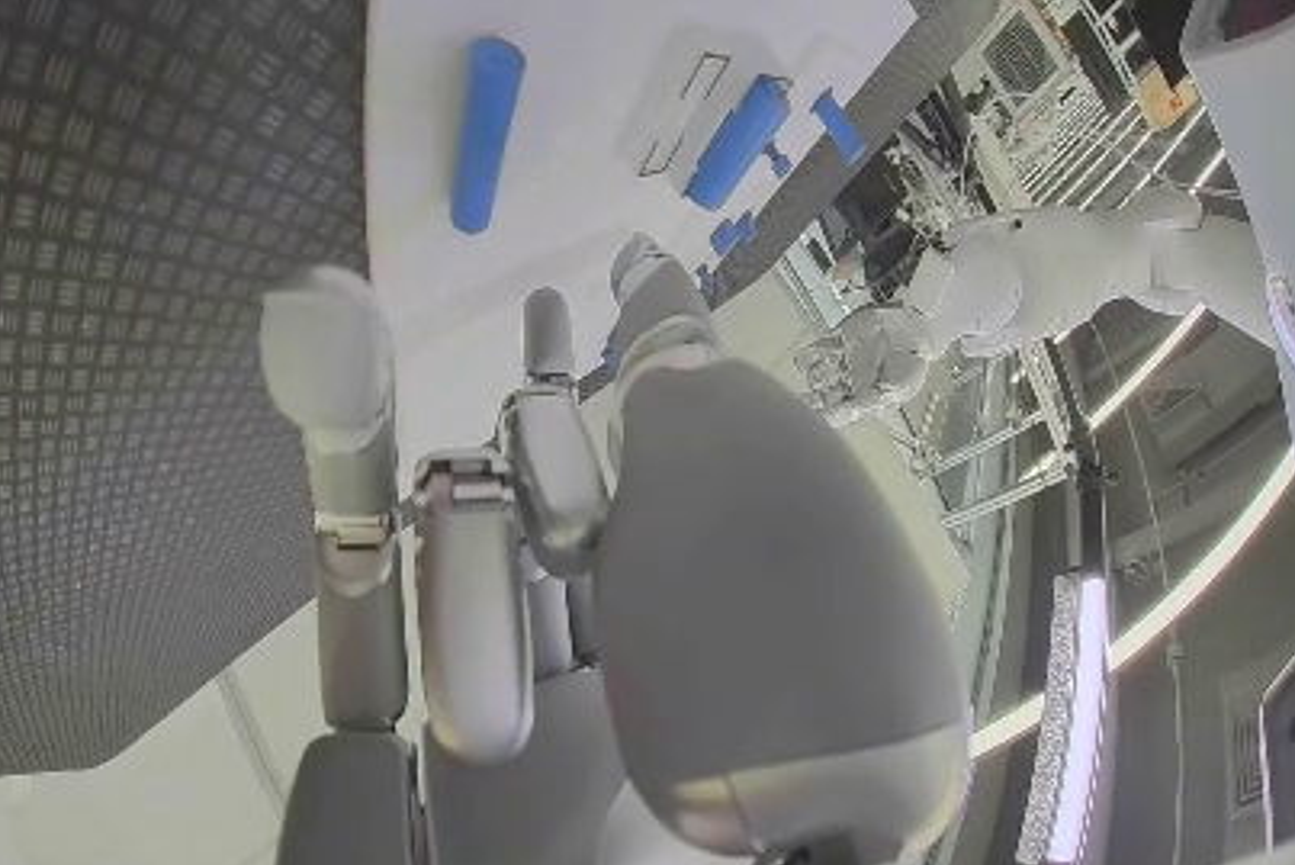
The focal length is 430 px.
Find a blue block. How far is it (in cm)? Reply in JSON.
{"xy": [496, 72], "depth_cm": 8.8}
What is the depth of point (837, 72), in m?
0.25
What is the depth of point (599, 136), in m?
0.16
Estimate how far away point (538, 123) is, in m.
0.13
